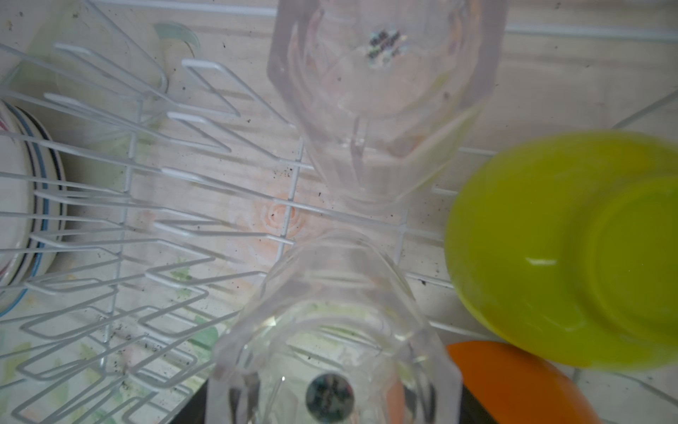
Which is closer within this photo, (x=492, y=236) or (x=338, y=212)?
(x=492, y=236)

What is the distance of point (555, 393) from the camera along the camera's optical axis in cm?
11.2

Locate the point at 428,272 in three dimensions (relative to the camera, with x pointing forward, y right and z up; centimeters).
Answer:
(17.1, 7.0, -3.3)

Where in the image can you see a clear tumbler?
[330,330]

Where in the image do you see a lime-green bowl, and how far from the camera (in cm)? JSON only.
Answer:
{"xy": [569, 249], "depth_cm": 8.6}

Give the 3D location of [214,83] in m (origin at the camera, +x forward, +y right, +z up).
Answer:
(0.207, -0.103, 0.115)

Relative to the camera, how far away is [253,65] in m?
0.199

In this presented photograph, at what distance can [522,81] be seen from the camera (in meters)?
0.158

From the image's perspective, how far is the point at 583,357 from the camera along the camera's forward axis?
0.096 m

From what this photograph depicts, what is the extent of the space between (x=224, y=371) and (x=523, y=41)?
238 mm

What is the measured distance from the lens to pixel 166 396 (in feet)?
0.226

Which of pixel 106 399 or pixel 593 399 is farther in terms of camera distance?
pixel 106 399

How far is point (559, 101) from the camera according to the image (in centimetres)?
15.4

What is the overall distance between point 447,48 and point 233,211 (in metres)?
0.186

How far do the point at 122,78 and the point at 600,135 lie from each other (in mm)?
353

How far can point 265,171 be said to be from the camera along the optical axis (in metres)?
0.198

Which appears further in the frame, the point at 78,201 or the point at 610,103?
the point at 78,201

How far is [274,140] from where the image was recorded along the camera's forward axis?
196mm

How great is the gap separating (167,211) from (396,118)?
0.745ft
